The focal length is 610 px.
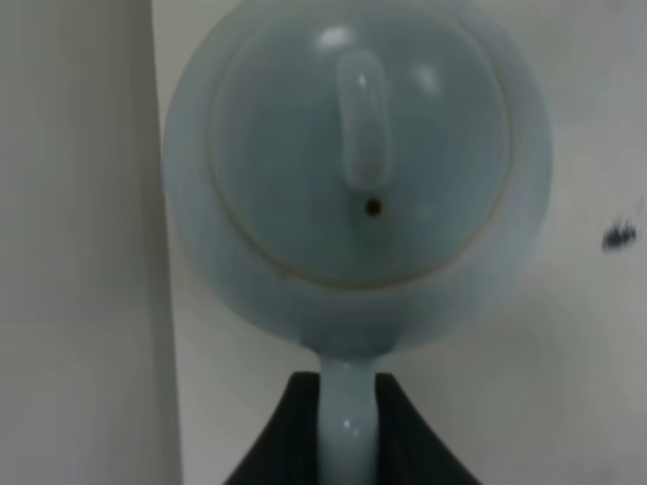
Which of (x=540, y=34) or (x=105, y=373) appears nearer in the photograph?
(x=540, y=34)

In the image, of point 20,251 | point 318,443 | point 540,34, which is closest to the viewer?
point 318,443

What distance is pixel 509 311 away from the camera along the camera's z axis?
21.6 cm

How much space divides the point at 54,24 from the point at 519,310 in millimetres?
249

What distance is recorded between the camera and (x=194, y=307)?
29.7cm

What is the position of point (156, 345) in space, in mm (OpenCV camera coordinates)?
(-96, 55, 343)

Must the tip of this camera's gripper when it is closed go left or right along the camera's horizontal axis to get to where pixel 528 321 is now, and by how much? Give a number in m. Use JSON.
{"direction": "right", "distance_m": 0.066}

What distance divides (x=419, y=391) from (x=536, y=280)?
6.4 centimetres

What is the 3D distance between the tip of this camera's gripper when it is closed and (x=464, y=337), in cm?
11.1

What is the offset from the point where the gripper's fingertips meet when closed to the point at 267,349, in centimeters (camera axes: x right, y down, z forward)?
(-3.1, 1.6, 15.2)

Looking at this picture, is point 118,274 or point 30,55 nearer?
point 30,55

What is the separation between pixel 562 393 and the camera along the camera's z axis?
21.1 cm

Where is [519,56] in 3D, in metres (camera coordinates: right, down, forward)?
(0.062, -0.062, 0.202)

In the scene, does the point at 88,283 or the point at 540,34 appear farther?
the point at 88,283

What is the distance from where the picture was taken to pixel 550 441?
0.215 m

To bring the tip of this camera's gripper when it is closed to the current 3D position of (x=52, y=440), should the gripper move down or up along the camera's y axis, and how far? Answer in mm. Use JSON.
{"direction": "down", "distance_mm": 64}

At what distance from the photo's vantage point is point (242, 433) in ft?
0.949

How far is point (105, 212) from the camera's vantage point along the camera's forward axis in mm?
318

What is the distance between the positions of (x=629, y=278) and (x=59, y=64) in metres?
0.266

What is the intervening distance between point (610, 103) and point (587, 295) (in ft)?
0.201

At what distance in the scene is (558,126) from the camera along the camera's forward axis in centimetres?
20.0

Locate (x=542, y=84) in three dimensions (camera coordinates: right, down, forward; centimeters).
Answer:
(6.9, -5.3, 20.0)

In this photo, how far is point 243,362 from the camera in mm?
284

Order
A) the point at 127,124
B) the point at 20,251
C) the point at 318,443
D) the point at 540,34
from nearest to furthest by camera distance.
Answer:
the point at 318,443 → the point at 540,34 → the point at 20,251 → the point at 127,124

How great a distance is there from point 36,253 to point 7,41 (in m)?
0.096

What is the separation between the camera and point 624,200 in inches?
7.60

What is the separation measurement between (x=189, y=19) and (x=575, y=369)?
8.44 inches
